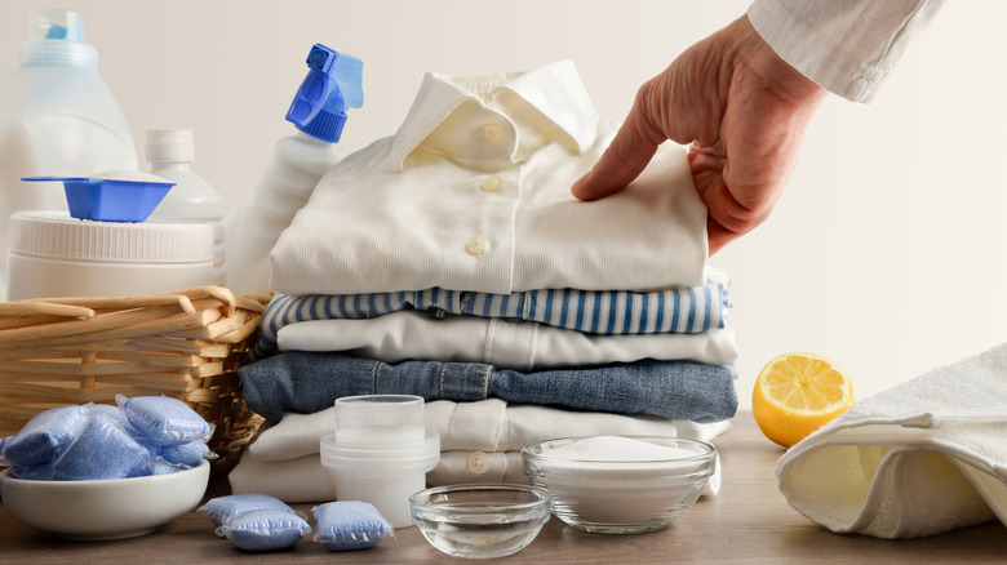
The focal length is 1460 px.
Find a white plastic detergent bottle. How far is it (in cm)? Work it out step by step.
Pixel: (293, 165)
Endpoints: (234, 289), (345, 54)
Span in pixels = sqrt((345 - 234)^2 + (289 - 54)^2) = 260 px
Physical span: about 18.7 cm
Distance = focal length * physical span / span in pixels = 1460 * 18.7 / 260 = 105.0 cm
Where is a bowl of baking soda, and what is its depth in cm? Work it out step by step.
Pixel: (620, 480)
Endpoints: (524, 472), (708, 477)
Span in pixels = sqrt((708 - 524)^2 + (477 - 472)^2) = 184 px
Physical span: about 9.9 cm
Distance = focal length * physical span / span in pixels = 1460 * 9.9 / 184 = 78.6 cm
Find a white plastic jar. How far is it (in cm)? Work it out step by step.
Pixel: (102, 256)
Endpoints: (9, 256), (211, 258)
Span in pixels = sqrt((211 - 9)^2 + (258 - 256)^2) = 202 px
Physical span: about 12.6 cm
Distance = focal length * physical span / span in pixels = 1460 * 12.6 / 202 = 91.1 cm
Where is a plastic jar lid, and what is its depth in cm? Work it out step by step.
Pixel: (109, 240)
Endpoints: (10, 232), (212, 245)
Span in pixels = sqrt((212 - 10)^2 + (245 - 232)^2) = 202 px
Physical span: about 12.6 cm
Distance = focal length * physical span / span in pixels = 1460 * 12.6 / 202 = 91.1 cm
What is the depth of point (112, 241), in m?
0.91
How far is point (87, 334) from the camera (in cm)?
85.5
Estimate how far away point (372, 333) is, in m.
0.90
